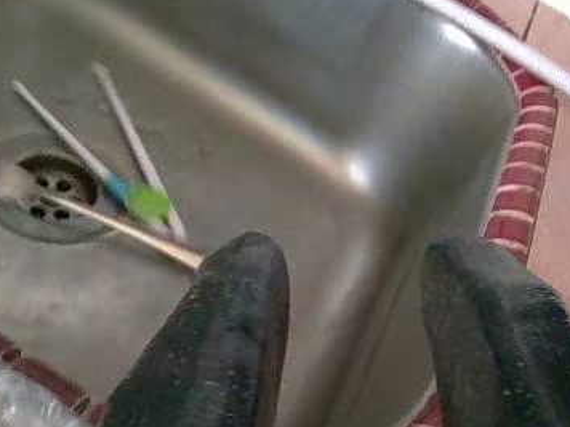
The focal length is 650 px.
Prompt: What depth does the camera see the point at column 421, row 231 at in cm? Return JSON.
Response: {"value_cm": 34}

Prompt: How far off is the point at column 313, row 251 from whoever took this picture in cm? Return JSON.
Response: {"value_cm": 40}

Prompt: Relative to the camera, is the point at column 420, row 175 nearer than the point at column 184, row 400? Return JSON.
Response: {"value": false}

